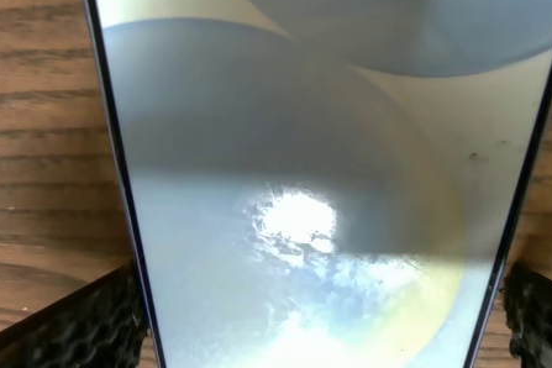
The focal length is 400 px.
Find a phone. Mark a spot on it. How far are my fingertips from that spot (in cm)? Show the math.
Where the fingertips would meet: pixel (328, 288), depth ≈ 9.5 cm
Phone: pixel (332, 57), depth ≈ 6.5 cm
Forward = object depth - fingertip depth = 6.5 - 9.5 = -3.0 cm
Right of the fingertips ≈ 0.1 cm
Down from the fingertips ≈ -4.8 cm
Distance = √(forward² + right² + down²) = √((-3.0)² + 0.1² + (-4.8)²) = 5.7 cm
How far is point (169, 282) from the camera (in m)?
0.086
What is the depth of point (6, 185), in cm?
8.5
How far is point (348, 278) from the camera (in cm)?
8.4
